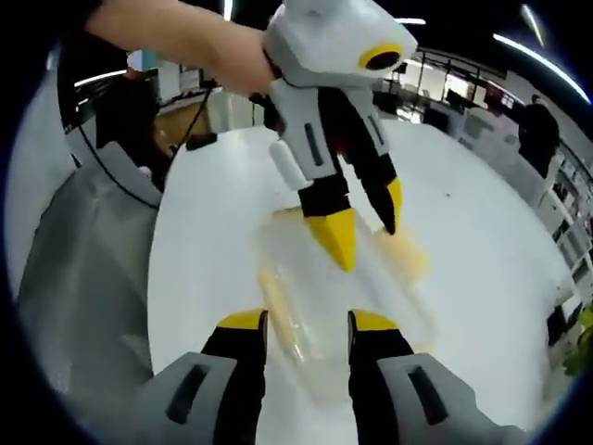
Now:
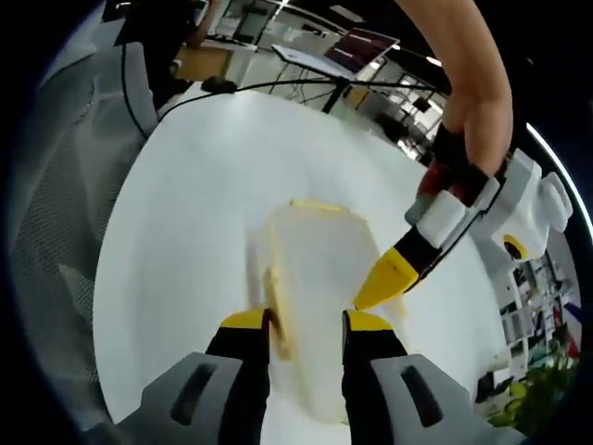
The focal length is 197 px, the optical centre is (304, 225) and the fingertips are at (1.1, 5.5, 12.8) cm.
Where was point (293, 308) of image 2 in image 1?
[296, 308]
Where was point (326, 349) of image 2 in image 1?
[334, 338]
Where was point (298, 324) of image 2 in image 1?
[303, 322]
